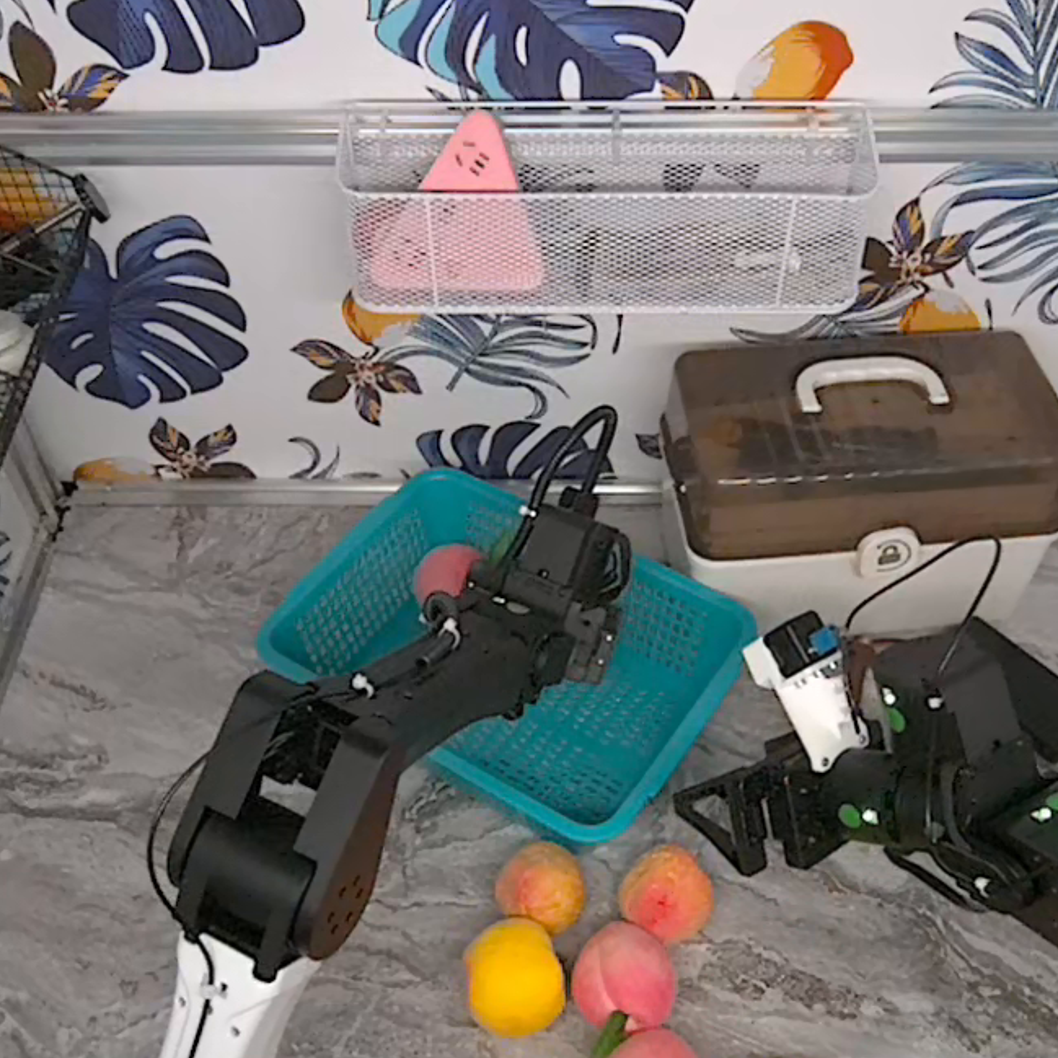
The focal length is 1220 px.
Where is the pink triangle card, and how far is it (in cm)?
(454, 255), 90.4 cm
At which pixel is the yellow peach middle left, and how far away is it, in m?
(517, 983), 0.858 m
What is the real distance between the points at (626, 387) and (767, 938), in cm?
54.3
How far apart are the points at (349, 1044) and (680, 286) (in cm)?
61.4
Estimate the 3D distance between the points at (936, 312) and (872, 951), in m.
0.573
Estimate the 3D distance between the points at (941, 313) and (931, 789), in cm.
61.6
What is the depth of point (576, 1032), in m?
0.893
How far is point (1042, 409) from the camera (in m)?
1.024
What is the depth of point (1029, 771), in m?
0.658
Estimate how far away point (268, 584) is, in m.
1.171
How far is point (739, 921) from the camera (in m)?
0.948
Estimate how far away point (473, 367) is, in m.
1.172
